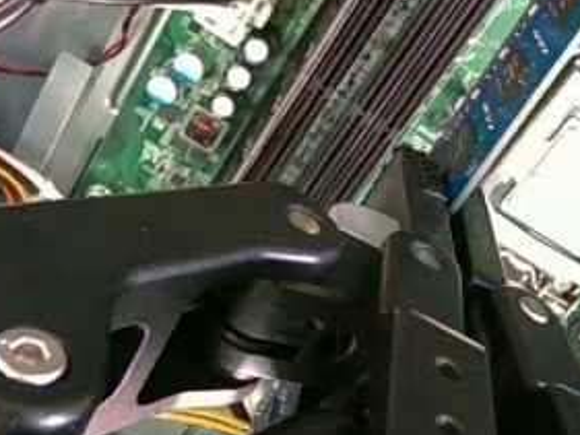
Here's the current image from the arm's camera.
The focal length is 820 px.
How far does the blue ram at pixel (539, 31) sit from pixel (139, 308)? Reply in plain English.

Straight-line distance, pixel (139, 308) to the blue ram at pixel (539, 31): 9.6 cm.

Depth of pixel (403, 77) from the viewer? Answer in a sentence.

Pixel (403, 77) appears at a camera distance of 21.5 cm.

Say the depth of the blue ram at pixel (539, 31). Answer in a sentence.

The camera is separated from the blue ram at pixel (539, 31) by 15.1 cm.

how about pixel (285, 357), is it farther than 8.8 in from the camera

no

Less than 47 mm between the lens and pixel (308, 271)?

no

